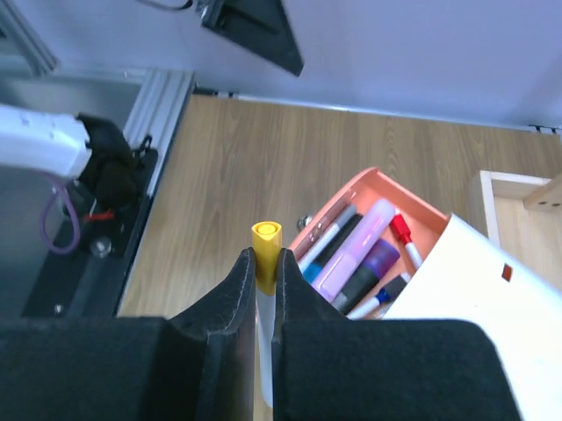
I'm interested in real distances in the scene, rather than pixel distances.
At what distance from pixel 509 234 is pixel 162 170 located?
574mm

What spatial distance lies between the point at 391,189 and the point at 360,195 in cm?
3.2

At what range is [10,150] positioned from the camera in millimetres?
366

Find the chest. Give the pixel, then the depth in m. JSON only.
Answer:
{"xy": [474, 285], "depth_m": 0.249}

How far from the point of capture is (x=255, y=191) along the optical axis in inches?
22.52

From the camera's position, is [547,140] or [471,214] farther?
[547,140]

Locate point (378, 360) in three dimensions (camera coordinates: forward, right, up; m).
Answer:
(0.030, 0.008, -0.013)

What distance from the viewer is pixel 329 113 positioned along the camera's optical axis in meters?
0.650

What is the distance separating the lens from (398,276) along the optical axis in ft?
1.028

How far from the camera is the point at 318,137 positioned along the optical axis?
2.048ft

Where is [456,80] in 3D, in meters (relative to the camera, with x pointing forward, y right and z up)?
(0.612, 0.310, 0.237)

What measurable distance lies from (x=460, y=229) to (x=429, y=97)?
457 millimetres

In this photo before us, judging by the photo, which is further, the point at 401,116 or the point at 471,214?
the point at 401,116

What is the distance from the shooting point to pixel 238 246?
1.733 ft

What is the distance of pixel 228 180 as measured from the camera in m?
0.581

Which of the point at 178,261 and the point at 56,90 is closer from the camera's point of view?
the point at 178,261

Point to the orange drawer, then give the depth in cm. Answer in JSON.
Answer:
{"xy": [395, 189], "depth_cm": 34.5}

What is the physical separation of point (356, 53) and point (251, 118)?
0.707ft

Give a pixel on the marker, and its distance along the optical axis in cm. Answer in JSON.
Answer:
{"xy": [266, 247], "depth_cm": 13.5}

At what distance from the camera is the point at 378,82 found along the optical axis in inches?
25.10
